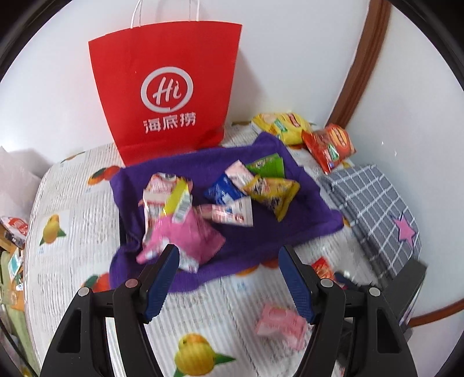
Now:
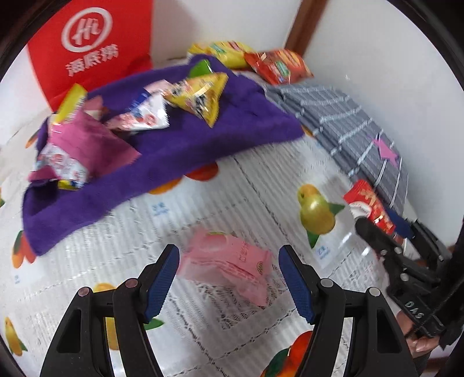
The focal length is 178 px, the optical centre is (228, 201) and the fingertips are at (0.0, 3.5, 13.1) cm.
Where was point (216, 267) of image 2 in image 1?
[279, 330]
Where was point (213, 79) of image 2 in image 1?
[288, 185]
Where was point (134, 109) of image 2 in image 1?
[224, 202]
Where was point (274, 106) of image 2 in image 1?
[326, 206]
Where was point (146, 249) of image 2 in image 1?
[230, 313]
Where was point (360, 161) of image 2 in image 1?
[381, 250]
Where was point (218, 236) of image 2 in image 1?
[279, 309]
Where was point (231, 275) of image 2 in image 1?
[287, 334]
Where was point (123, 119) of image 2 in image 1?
[215, 210]
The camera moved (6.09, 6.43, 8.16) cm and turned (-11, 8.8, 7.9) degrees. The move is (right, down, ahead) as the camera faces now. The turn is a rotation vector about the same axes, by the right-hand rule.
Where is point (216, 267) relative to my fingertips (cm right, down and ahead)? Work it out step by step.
Match in image 1: (279, 330)
Lens distortion: too large to triangulate
Estimated depth ≈ 12.3 cm
Right of the camera ≈ -0.9 cm
Down from the camera ≈ 4.8 cm
From the fingertips = (right, down, depth) - fingertips = (-0.9, 4.8, 12.3) - (0.0, 3.5, 13.1) = (-0.9, 1.3, -0.8) cm
Between the fingers? maybe
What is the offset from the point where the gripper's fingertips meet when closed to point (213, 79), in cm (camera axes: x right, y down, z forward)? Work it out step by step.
Match in image 1: (288, 185)
Lens distortion: too large to triangulate
Estimated depth ≈ 17.8 cm
Right of the camera ≈ -1.7 cm
Down from the camera ≈ -14.8 cm
From the fingertips = (right, down, depth) - fingertips = (-1.7, -14.8, 17.8) - (0.0, 3.5, 13.1) = (-1.7, -18.3, 4.7) cm
Between the fingers? no
